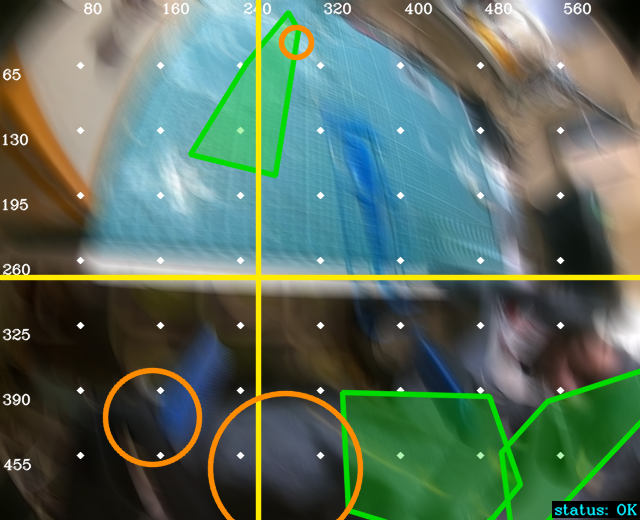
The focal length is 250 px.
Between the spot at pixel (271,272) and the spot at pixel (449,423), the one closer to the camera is the spot at pixel (449,423).
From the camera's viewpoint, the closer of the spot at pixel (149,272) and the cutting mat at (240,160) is the spot at pixel (149,272).
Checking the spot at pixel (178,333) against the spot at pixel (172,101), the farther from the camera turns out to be the spot at pixel (178,333).
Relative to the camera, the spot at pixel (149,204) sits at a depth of 10 centimetres.
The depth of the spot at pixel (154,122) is 11 centimetres.
